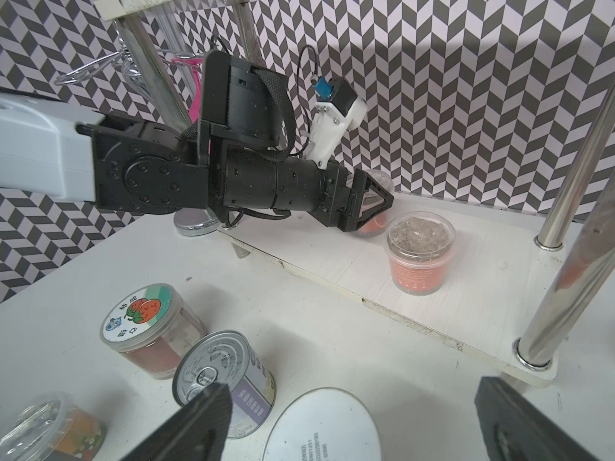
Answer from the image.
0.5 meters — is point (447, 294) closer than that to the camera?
Yep.
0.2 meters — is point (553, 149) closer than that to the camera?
Nope.
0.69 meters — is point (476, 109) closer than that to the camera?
Yep.
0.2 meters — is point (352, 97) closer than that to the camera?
Nope.
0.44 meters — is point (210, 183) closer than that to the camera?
Yep.
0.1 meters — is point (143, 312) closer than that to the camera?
Nope.
